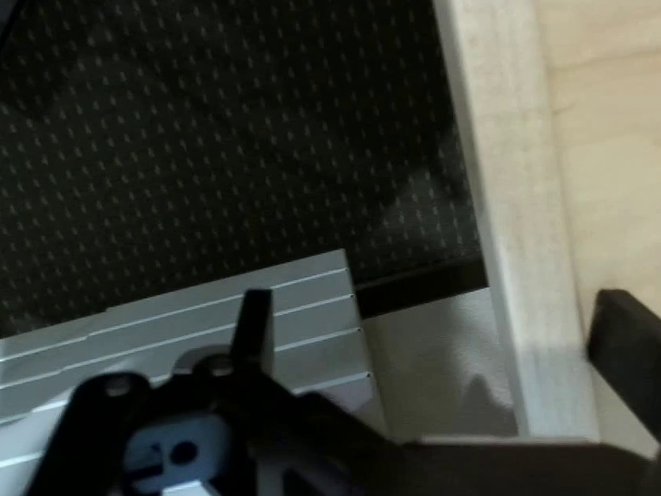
Q: How far does the surface at [291, 311] sit from the surface at [409, 107] (cm)? Leave out the unit.
A: 39.2
Q: Which sits further from the lens, the surface at [316, 336] or the surface at [409, 107]?
A: surface at [409, 107]
Q: I want to know how far the surface at [156, 290] is from the camera. (in cm) Leave out the unit.
A: 90.3
Q: The surface at [355, 95] or the surface at [291, 311], farther from camera?
A: surface at [355, 95]
Q: How far off is the surface at [209, 72] from whoever took this picture (cm)? Leave out the unit.
A: 80.1
Q: What depth would a depth sensor at the camera report for the surface at [640, 338] (cm)? Leave out the unit.
A: 13.8
Q: What's the as-the-crow-flies distance from the surface at [209, 72] to the surface at [640, 338] (cm)? Leave out the unit.
A: 75.4
